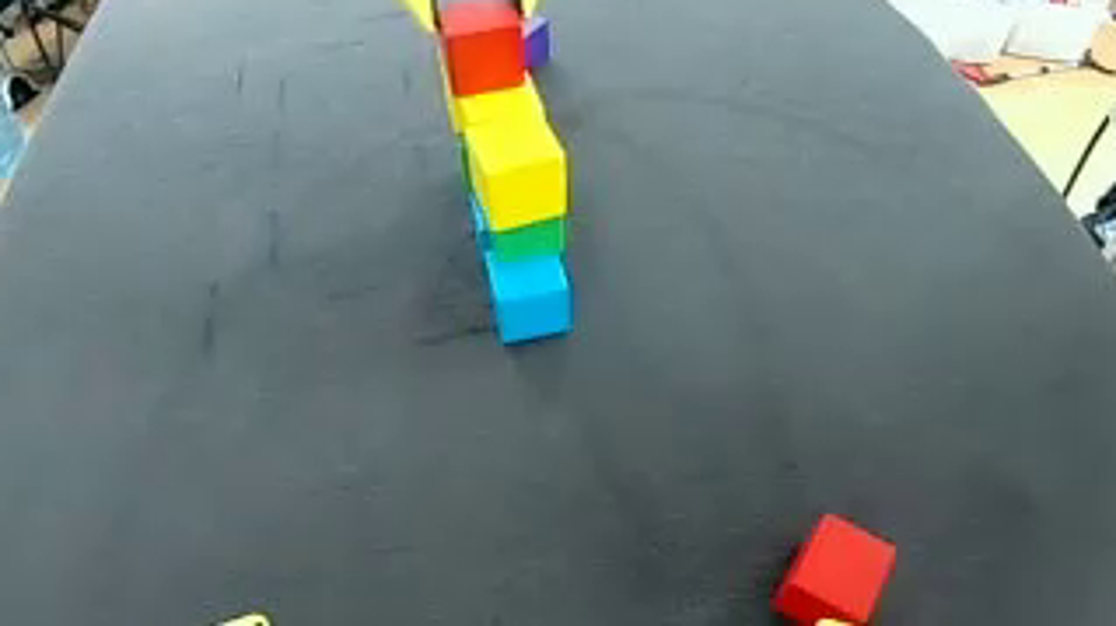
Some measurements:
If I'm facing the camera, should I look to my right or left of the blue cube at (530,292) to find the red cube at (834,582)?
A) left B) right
A
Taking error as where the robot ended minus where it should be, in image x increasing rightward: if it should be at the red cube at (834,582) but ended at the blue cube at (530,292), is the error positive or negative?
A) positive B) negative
B
